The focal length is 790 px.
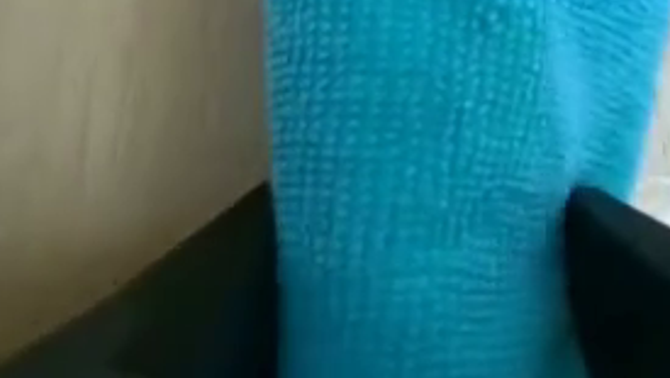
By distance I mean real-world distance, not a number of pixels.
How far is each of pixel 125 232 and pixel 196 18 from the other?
0.028 meters

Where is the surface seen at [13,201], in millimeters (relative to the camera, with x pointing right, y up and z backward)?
(-35, -1, -86)

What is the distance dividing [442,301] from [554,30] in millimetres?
34

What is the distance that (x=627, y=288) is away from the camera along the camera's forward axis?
0.084 meters

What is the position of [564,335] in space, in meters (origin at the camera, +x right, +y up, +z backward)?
(0.027, -0.017, -0.095)

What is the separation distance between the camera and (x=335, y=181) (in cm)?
8.7

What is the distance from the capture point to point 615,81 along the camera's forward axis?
100 millimetres

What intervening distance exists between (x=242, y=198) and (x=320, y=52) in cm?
2.3

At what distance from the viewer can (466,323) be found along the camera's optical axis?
0.089m

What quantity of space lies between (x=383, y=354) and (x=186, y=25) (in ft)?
0.151

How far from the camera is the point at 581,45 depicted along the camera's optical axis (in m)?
0.096

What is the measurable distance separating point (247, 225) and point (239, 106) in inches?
0.75

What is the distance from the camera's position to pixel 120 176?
0.093 m

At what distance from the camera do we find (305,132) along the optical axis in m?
0.088

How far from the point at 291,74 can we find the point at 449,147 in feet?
0.065

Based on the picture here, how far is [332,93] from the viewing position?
0.284 ft

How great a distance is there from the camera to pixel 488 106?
87mm

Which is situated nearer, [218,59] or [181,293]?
[181,293]

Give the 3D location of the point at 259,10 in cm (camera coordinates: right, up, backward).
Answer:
(-1.0, 2.4, -10.3)
